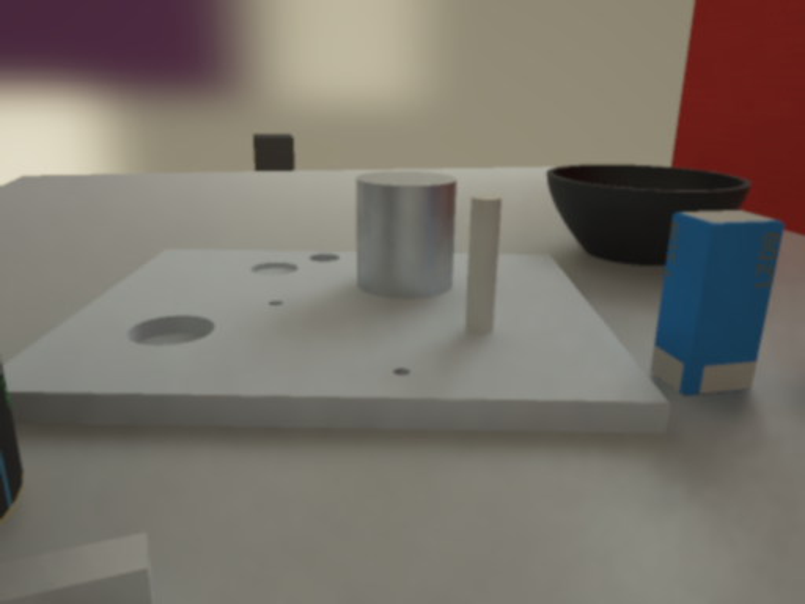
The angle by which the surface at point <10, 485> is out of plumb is 0°.
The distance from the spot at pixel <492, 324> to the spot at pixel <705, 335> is 2.9in.
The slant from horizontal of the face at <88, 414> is 90°.
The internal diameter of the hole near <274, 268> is 0.9in.
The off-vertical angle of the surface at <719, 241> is 1°.
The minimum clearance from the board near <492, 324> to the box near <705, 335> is 0.4in.
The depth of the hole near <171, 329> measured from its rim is 0.3in.
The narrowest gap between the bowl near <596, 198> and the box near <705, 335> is 4.6in.
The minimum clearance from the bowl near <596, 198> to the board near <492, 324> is 1.3in.
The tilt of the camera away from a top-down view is 71°.
